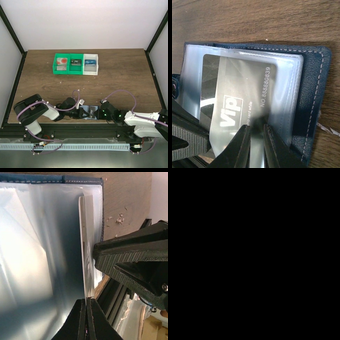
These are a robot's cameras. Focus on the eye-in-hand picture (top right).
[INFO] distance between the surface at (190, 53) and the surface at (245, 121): 98 millimeters
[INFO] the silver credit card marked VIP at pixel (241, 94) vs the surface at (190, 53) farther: The surface at (190, 53)
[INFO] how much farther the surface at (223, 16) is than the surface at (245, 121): 31 millimeters
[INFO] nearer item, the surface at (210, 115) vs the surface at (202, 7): The surface at (210, 115)
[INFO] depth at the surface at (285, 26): 95 millimeters
